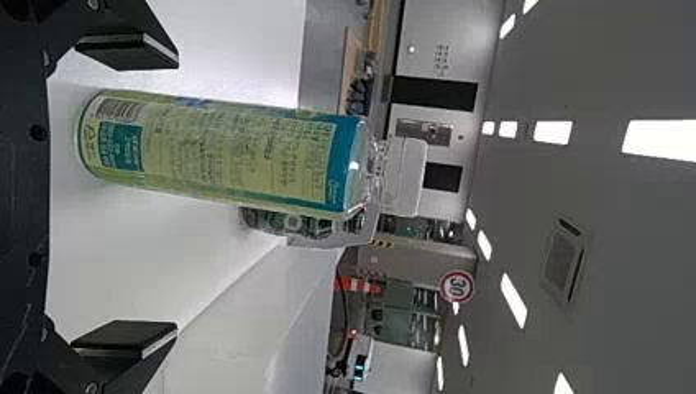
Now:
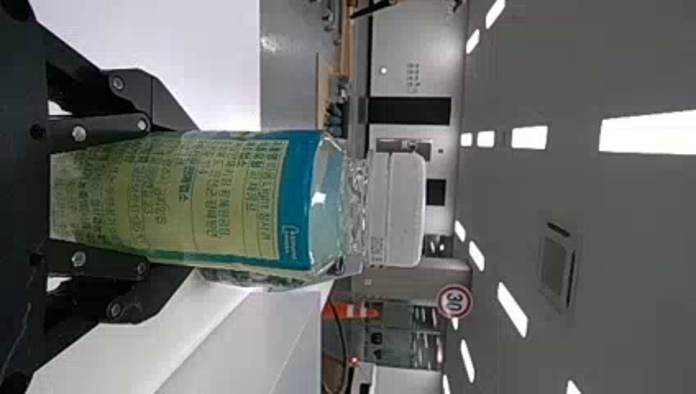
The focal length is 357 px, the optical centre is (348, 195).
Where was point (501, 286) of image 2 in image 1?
[505, 276]
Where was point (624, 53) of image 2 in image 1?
[664, 53]
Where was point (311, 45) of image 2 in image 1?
[341, 18]
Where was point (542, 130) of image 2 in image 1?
[567, 125]
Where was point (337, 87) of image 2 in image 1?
[363, 63]
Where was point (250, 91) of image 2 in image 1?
[292, 69]
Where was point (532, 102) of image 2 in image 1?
[560, 96]
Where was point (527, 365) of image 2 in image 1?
[521, 355]
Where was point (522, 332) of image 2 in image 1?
[521, 323]
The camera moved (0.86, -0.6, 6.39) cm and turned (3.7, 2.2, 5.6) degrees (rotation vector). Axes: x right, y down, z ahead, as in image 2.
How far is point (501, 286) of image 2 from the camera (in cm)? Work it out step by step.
Match in image 1: (505, 276)
Lens distortion: small
With the camera's turn undone = (505, 276) rotated by (-3.7, -2.2, -5.6) degrees = (499, 284)
Shift in x = 499 - 501 = -2 px, too small to triangulate
Estimated depth ~ 551.6 cm
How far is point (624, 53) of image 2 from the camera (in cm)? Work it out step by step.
Match in image 1: (664, 53)
Lens distortion: small
With the camera's turn undone = (664, 53) rotated by (-3.7, -2.2, -5.6) degrees = (620, 55)
Shift in x = 620 - 624 = -4 px, too small to triangulate
Estimated depth ~ 290.3 cm
